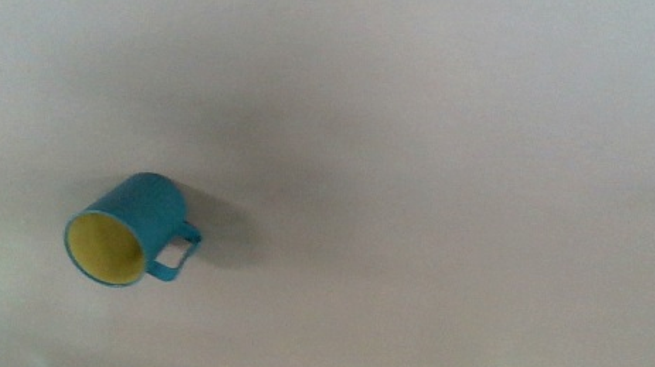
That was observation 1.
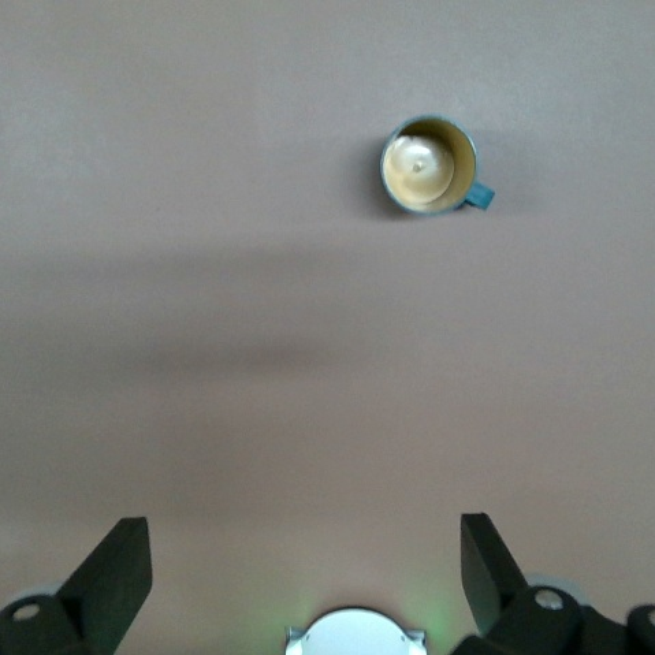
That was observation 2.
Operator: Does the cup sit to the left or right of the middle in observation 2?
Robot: right
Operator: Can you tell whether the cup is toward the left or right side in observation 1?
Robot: left
